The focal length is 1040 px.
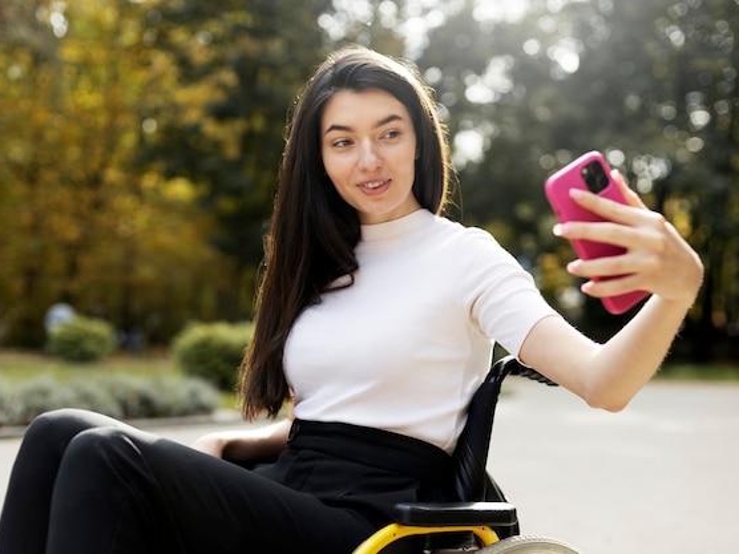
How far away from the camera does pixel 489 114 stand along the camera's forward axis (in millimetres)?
25364

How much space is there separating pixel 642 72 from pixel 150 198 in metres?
12.7

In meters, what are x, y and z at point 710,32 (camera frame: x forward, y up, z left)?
(22.84, 5.35, -7.46)

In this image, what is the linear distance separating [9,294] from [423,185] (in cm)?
2637

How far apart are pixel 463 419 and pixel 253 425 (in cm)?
780

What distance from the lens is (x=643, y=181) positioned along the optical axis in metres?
25.3

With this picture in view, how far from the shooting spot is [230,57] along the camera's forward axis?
78.7ft

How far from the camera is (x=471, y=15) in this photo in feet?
85.8

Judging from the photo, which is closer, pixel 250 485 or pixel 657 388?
pixel 250 485

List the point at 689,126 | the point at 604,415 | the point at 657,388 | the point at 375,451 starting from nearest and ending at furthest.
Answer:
1. the point at 375,451
2. the point at 604,415
3. the point at 657,388
4. the point at 689,126

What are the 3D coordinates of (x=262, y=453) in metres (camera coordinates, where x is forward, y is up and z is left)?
(2.61, -0.44, 0.27)

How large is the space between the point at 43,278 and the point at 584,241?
27.7 meters

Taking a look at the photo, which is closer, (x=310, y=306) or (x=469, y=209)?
(x=310, y=306)

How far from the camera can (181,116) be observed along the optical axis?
25464 millimetres

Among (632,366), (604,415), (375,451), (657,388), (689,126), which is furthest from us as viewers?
(689,126)

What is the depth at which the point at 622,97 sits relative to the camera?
25072mm

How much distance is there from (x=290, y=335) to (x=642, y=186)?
79.1 feet

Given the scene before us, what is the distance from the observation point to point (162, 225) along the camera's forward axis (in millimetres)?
27065

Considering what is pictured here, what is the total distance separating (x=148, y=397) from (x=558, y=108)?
16.6 metres

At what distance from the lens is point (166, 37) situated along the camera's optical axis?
26.0m

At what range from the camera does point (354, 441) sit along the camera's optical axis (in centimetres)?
224

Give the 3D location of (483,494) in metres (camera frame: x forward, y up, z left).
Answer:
(2.25, -0.47, -0.25)
